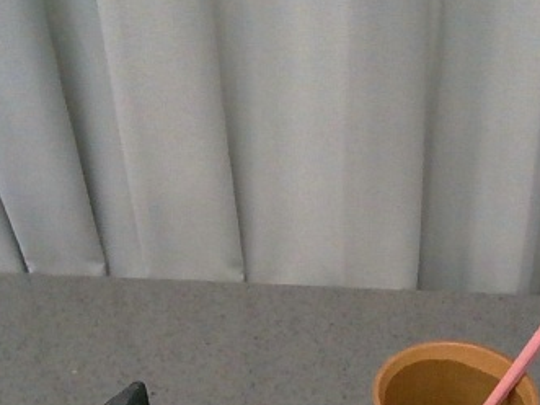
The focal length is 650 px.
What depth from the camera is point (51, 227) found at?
0.65m

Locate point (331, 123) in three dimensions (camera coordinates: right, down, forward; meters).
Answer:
(0.054, -0.067, 0.564)

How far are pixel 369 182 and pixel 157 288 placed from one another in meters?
0.23

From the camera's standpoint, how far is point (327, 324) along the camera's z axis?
0.58m

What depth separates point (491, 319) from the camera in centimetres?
56.9

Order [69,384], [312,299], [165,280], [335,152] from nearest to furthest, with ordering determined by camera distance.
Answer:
[69,384]
[335,152]
[312,299]
[165,280]

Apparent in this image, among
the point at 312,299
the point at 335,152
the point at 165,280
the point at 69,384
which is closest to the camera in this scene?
the point at 69,384

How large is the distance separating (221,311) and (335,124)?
20.1 cm

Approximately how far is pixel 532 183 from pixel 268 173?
0.794ft

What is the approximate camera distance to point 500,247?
60.1 cm

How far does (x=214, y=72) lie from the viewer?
0.57 meters

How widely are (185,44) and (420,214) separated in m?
0.26

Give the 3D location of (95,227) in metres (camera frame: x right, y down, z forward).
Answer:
(-0.171, 0.026, 0.670)

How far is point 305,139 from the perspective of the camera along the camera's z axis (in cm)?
58.4

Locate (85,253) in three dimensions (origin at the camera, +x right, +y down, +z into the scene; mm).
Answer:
(-182, 53, 672)

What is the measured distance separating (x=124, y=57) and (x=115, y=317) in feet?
0.76

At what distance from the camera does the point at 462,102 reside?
22.47 inches

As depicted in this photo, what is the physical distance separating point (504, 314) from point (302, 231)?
20.6 cm

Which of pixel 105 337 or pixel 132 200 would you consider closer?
pixel 105 337

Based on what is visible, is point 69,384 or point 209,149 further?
point 209,149

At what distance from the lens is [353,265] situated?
617 millimetres

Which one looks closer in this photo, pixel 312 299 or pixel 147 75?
pixel 147 75

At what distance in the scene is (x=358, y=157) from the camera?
565mm
